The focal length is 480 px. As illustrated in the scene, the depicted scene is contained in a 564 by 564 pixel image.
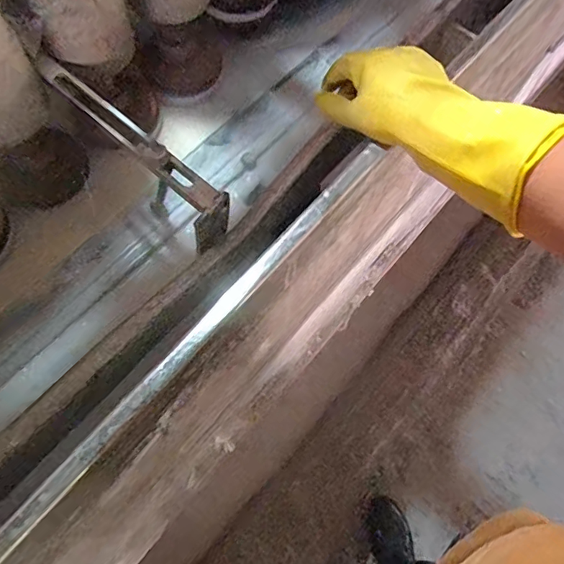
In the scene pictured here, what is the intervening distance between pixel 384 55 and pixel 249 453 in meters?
0.92

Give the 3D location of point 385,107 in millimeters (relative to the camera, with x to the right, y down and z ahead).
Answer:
(93, -156, 432)

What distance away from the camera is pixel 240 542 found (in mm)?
1053

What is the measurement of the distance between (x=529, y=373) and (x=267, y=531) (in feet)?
2.59

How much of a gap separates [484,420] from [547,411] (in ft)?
0.56

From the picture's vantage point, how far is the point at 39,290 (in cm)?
63.5

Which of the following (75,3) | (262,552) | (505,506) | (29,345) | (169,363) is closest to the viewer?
(169,363)

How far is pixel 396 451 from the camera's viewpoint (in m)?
1.22

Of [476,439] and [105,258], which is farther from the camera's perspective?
[476,439]

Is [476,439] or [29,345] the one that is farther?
[476,439]

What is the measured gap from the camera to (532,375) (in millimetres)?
1281

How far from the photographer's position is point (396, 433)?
4.041 feet

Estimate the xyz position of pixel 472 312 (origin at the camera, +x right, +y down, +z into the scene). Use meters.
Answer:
(0.509, 0.081, 1.285)

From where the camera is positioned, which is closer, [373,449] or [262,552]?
[262,552]

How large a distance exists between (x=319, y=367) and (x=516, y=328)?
1.780 ft

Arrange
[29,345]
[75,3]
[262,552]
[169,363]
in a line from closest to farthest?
1. [169,363]
2. [75,3]
3. [29,345]
4. [262,552]

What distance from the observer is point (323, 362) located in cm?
124.2

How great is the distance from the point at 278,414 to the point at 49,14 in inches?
36.88

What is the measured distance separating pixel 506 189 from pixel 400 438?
998mm

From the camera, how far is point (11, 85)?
476 millimetres

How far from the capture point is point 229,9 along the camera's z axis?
70.9cm

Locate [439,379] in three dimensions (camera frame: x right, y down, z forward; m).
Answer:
(0.409, 0.254, 1.256)

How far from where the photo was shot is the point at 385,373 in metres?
1.26
